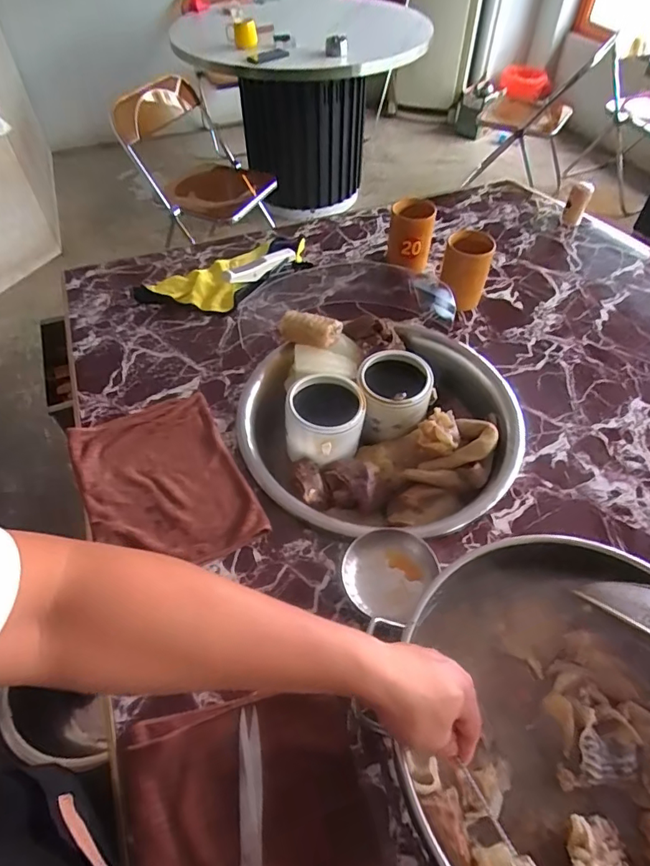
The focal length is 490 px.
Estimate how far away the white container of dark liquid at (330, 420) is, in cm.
82.4
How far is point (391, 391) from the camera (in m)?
0.814
